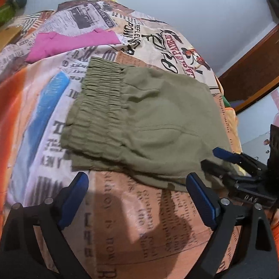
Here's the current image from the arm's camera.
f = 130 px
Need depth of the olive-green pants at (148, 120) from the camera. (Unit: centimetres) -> Approximately 16 centimetres.
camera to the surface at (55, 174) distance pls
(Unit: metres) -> Approximately 0.10 metres.
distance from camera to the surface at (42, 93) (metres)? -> Approximately 0.16 metres.
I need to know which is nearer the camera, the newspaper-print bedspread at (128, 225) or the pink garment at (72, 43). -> The newspaper-print bedspread.
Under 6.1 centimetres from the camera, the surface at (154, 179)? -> No.
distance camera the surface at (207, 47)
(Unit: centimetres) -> Approximately 138 centimetres.
